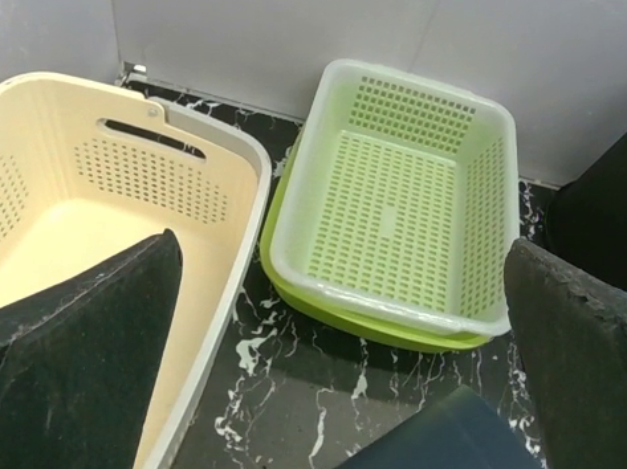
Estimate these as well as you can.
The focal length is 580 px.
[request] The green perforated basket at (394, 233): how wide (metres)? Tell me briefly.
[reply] 0.266 m, roughly.
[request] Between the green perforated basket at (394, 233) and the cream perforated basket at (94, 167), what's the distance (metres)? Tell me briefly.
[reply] Straight line: 0.363 m.
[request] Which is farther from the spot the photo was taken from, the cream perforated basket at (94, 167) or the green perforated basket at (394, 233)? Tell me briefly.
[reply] Probably the green perforated basket.
